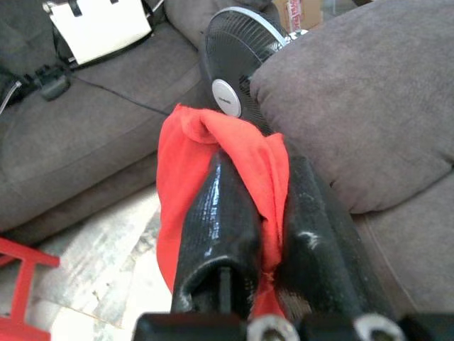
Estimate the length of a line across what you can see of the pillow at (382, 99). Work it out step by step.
Actual size ≈ 25.4 cm
Edge pixels: (334, 19), (432, 183)
Size in pixels = √((432 - 334)² + (183 - 19)²) = 191 px
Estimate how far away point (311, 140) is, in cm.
34.3
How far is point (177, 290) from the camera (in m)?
0.06
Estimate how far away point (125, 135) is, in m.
0.83
